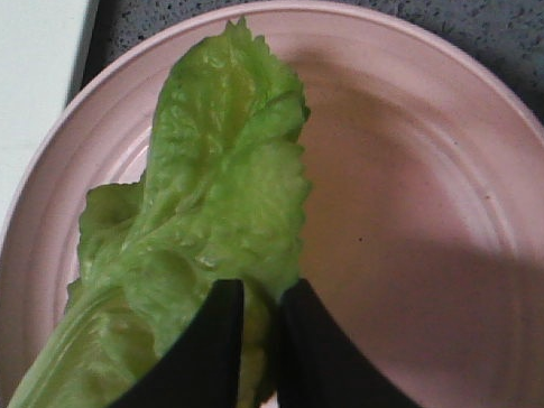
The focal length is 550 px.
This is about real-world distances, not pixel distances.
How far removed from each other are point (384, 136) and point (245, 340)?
99 mm

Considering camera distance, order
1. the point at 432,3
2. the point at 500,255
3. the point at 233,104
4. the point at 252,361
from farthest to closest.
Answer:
1. the point at 432,3
2. the point at 500,255
3. the point at 233,104
4. the point at 252,361

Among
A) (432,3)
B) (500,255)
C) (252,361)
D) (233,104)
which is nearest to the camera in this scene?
(252,361)

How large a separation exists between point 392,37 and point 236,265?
9.5 cm

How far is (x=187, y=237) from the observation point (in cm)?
13.1

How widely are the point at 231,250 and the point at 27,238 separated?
0.113 metres

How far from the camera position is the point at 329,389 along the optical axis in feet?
0.254

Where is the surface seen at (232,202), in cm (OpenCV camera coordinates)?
(-0.9, 0.0, 13.1)

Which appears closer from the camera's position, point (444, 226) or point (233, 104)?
point (233, 104)

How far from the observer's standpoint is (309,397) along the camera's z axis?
0.253 ft

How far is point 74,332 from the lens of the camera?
13.0cm

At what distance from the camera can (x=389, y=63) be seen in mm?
181

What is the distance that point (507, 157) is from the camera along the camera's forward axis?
0.166 m

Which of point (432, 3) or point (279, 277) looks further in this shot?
point (432, 3)

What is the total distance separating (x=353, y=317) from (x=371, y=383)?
10.6 centimetres

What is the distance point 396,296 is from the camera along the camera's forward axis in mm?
181

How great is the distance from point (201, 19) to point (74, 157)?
0.231ft

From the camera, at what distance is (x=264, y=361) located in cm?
11.2

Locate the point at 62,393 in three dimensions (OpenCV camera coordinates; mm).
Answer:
(-46, 42, 125)

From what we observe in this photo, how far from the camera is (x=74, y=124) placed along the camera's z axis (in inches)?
8.12

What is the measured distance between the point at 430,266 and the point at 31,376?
4.63 inches

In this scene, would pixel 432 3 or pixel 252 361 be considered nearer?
pixel 252 361

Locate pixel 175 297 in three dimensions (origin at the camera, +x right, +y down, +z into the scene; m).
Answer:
(-0.021, 0.021, 0.124)
